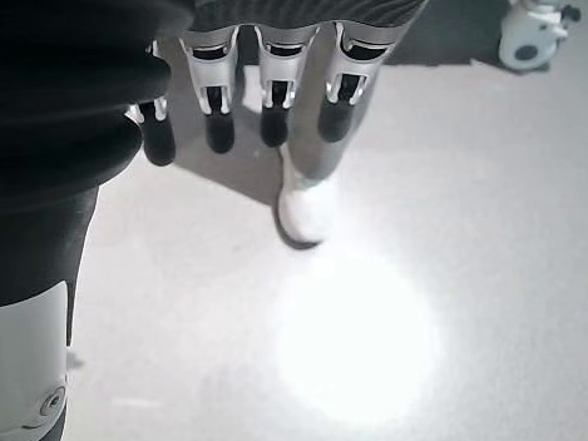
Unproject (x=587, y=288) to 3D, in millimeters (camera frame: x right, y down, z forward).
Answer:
(494, 115, 730)

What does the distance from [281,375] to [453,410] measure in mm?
260

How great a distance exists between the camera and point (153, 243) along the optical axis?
0.637m

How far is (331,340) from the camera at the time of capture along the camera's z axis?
631 millimetres

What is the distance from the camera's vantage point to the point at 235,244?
0.659m

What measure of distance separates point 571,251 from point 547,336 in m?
0.169

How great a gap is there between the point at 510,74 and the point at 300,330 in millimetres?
722

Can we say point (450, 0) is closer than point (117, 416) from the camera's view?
No

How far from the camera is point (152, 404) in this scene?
22.06 inches

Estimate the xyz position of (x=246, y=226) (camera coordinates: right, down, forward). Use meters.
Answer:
(-0.085, 0.011, 0.673)

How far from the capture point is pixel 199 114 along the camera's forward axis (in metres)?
0.737

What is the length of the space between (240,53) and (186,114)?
19.1 cm

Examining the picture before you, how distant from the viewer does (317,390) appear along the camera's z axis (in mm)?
603

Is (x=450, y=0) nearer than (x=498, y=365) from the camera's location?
No

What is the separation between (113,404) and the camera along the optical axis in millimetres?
551

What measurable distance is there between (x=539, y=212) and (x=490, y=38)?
1.412 ft

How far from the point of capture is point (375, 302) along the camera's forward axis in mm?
663

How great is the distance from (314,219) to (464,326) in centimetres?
29.6

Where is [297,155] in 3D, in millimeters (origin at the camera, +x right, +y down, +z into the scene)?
(4, -100, 602)

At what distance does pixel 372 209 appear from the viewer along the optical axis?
0.721 m

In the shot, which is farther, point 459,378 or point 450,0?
point 450,0
